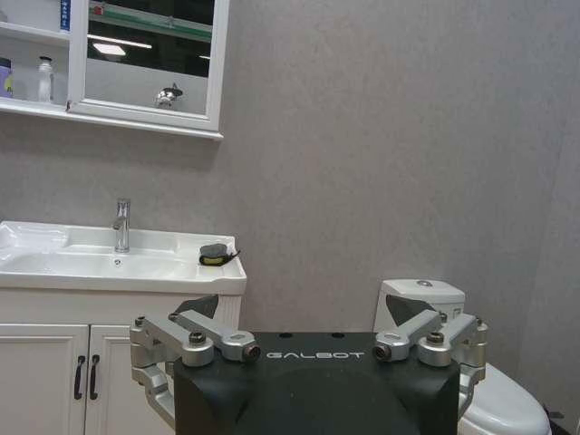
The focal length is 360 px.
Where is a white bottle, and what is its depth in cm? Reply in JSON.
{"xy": [45, 68], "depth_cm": 111.1}
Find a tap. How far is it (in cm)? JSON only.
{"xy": [123, 204], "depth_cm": 120.7}
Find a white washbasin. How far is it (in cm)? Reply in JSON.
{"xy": [43, 256], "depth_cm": 113.1}
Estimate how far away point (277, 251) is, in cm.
146.1
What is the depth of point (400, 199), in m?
1.55
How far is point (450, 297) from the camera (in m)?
1.47
